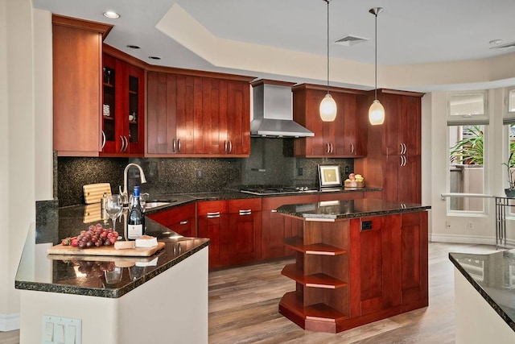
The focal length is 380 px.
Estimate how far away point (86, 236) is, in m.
1.755
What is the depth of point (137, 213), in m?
1.994
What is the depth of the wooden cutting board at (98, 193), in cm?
370.7
